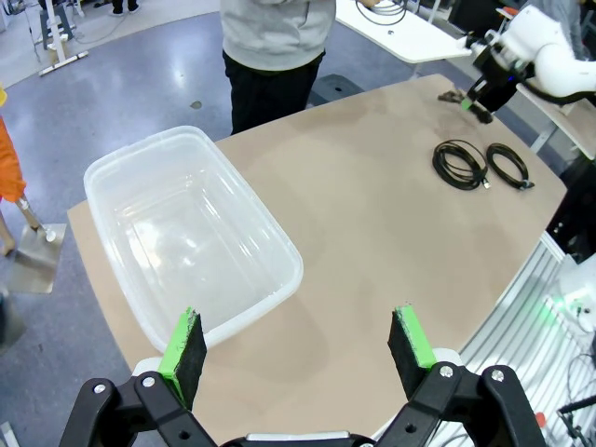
depth excess of the point at 191,78 over the point at 60,157: 552 mm.
depth at the point at 36,129: 1786 mm.
the point at 468,183 or the point at 124,370 in front: The point at 468,183.
the point at 124,370 / the point at 60,157 distance: 1360 mm.
the point at 321,306 distance from viewpoint: 510 mm.
the point at 92,203 range from camera: 419 mm.
